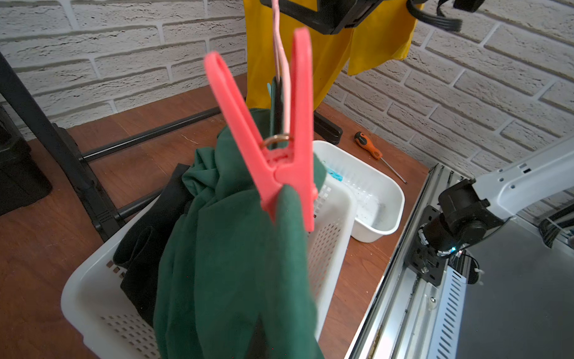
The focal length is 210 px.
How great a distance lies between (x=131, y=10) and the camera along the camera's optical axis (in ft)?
1.556

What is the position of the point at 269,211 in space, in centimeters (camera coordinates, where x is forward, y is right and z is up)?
(8.2, -0.7, -1.2)

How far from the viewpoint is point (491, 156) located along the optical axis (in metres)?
0.601

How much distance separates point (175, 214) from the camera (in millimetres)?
290

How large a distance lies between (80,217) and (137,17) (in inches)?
17.34

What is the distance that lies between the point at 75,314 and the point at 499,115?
87.5 cm

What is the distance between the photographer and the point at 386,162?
2.103 ft

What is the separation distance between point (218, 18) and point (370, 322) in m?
0.824

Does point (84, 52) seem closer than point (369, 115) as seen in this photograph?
Yes

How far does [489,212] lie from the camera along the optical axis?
1.143 ft

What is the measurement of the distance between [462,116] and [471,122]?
2.7cm

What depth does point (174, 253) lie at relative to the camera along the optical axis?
227 millimetres

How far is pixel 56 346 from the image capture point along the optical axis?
0.832ft

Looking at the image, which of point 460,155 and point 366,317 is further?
point 460,155

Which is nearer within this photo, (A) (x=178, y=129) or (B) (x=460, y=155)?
(A) (x=178, y=129)

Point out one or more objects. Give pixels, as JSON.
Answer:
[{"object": "red pin", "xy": [276, 147]}]

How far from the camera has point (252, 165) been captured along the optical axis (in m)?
0.079

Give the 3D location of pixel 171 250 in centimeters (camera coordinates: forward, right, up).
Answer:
(23.2, -13.2, -7.5)
